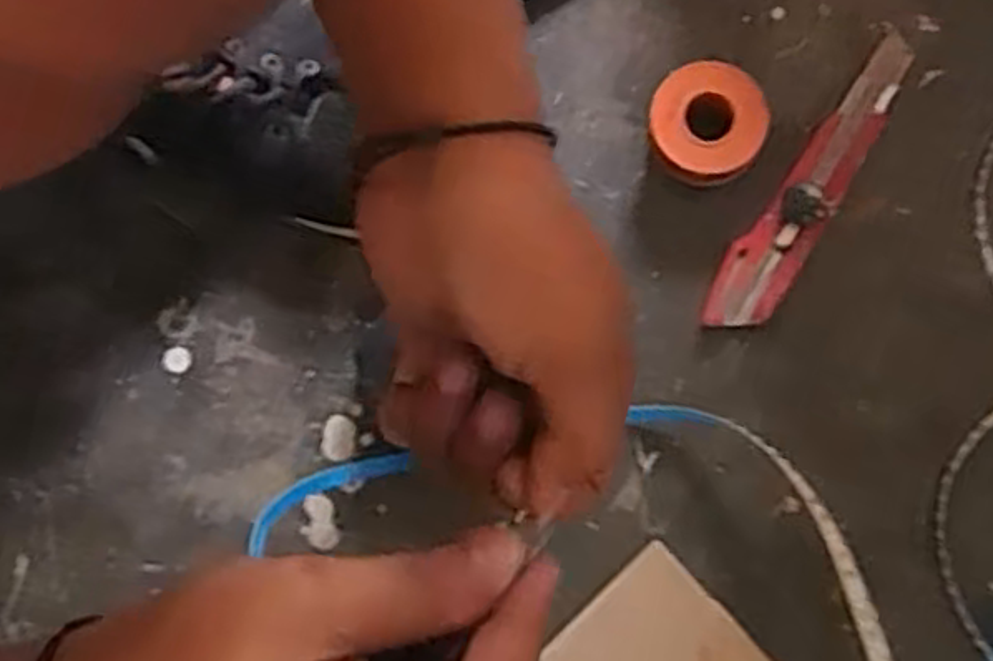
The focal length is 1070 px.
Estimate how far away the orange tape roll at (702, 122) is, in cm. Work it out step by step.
Opposite edges: (709, 59), (709, 185)
True span parallel to the image plane ≈ 6.3 cm
Span in the image = 185 - 59 = 126 px
Depth = focal length * true span / span in the image = 1070 * 6.3 / 126 = 53.5 cm
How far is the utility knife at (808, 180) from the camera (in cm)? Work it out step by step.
Opposite edges: (907, 41), (717, 328)
True span parallel to the image plane ≈ 17.2 cm
Span in the image = sqrt((907 - 717)^2 + (328 - 41)^2) = 344 px
Depth = focal length * true span / span in the image = 1070 * 17.2 / 344 = 53.5 cm
